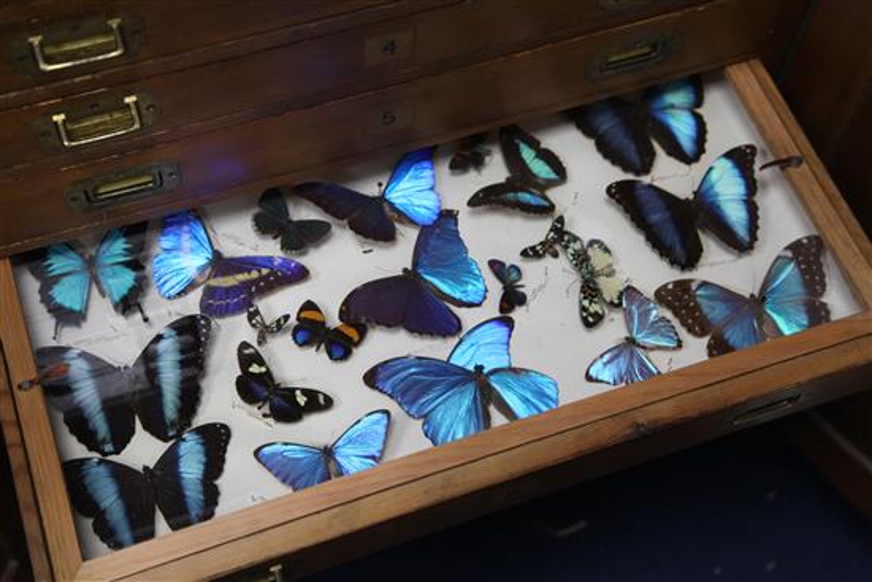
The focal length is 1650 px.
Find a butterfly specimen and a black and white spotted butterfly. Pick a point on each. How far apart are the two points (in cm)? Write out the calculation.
Butterfly specimen: at (465, 384), depth ~ 108.0 cm
Black and white spotted butterfly: at (585, 267), depth ~ 113.6 cm
Offset across the image ~ 11.5 cm
Depth offset = 113.6 - 108.0 = 5.6 cm
Total distance = sqrt(offset across the image**2 + depth offset**2) = sqrt(11.5**2 + 5.6**2) = 12.8 cm
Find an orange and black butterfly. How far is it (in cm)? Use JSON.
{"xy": [325, 333], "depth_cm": 110.0}
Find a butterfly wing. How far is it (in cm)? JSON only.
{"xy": [172, 376], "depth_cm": 107.8}
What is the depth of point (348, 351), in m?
1.10
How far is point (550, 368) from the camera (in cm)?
109.6
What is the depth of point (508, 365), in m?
1.09
